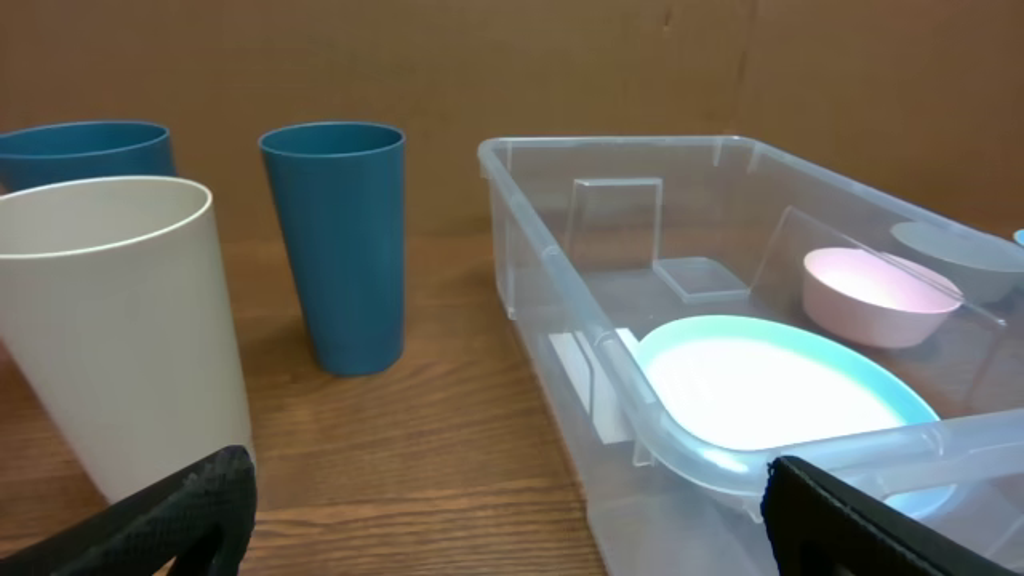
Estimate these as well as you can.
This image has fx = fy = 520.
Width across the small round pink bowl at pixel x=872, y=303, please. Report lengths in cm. 6.6 cm
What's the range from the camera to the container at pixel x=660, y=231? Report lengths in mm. 526 mm
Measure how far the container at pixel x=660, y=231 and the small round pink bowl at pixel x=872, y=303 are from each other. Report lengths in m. 0.205 m
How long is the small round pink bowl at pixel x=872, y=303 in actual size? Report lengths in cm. 11.2 cm
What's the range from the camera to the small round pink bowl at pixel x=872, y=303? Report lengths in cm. 36.4 cm
